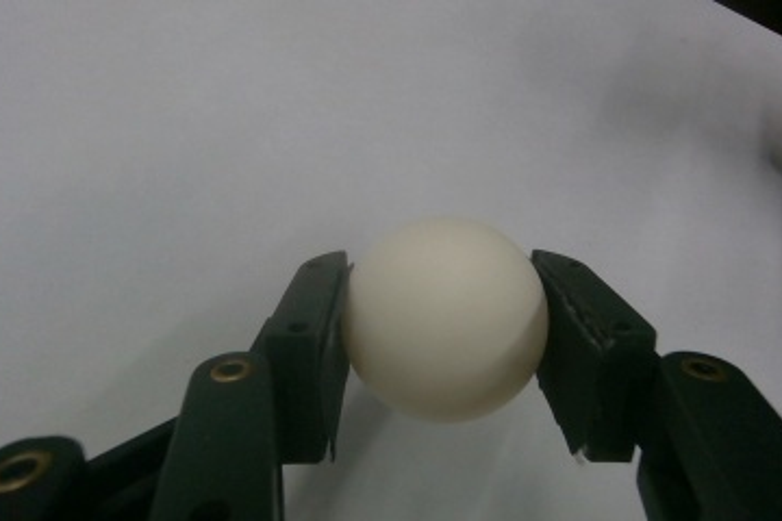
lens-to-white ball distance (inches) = 3
